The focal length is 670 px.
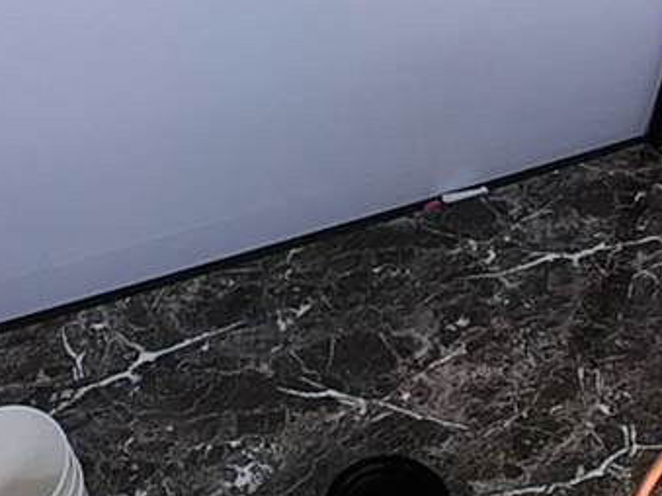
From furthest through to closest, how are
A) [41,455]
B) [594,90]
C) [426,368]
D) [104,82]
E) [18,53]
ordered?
[594,90]
[426,368]
[104,82]
[18,53]
[41,455]

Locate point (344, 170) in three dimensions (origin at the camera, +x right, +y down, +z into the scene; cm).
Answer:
(1.5, -8.6, 74.9)

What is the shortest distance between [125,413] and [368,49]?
1.390 feet

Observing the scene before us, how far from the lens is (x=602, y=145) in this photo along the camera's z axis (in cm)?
92.5

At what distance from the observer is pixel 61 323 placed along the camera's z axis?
0.649m

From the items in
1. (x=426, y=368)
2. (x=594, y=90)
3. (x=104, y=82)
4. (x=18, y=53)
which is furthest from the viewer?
(x=594, y=90)

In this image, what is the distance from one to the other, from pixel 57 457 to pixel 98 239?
1.034 feet

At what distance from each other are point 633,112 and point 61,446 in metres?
0.877

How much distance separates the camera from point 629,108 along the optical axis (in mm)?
905

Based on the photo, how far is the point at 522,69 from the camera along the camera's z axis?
30.24 inches

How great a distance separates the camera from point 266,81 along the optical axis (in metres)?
0.637

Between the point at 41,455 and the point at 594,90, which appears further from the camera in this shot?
the point at 594,90

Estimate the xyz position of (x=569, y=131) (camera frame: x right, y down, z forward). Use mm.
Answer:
(330, -159, 879)

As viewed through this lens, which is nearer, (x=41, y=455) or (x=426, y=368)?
(x=41, y=455)

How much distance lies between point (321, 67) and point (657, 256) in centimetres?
44.4

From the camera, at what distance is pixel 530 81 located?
78.3 cm

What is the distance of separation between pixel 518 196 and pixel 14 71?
23.23 inches

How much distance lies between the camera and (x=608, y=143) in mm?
929

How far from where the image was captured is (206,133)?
644 millimetres

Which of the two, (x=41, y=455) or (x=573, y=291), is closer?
(x=41, y=455)

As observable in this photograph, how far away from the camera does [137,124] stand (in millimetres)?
605

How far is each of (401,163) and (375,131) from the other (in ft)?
0.206

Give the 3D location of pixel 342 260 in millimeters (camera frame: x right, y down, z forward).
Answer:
(13, 14, 721)
